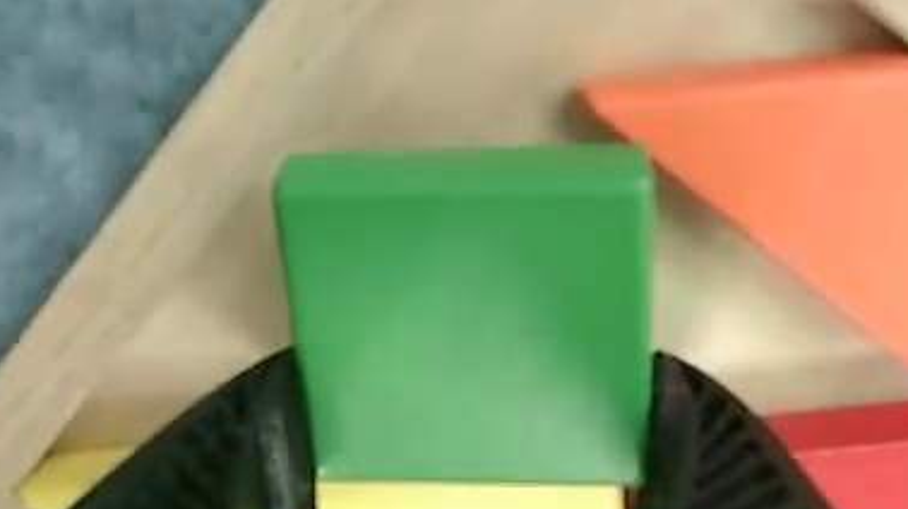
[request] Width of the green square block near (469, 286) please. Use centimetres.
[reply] Something like 3.5 centimetres.
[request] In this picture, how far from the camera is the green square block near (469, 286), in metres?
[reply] Its depth is about 0.105 metres.
